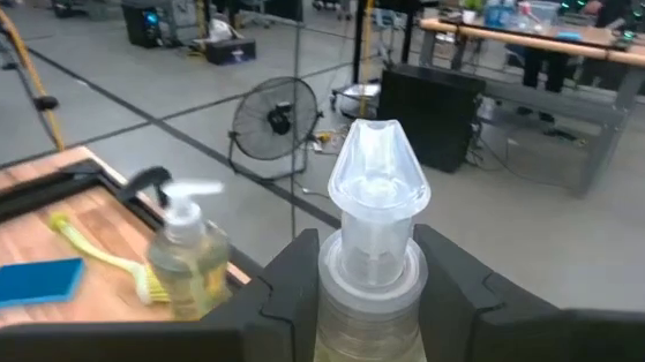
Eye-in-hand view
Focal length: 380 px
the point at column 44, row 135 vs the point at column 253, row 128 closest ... The point at column 253, row 128.
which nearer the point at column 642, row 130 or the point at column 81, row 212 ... The point at column 81, row 212.
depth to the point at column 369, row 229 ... 0.08 meters.
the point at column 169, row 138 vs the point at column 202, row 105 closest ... The point at column 169, row 138.
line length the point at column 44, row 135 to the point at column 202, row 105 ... 1.17 meters.
